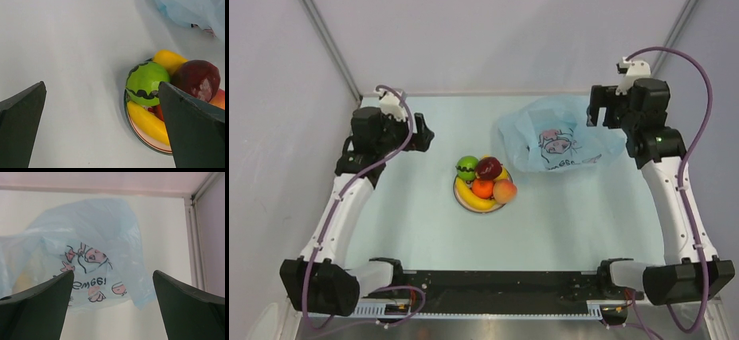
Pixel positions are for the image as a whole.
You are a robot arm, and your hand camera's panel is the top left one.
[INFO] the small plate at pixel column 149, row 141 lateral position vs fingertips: Right 4 inches
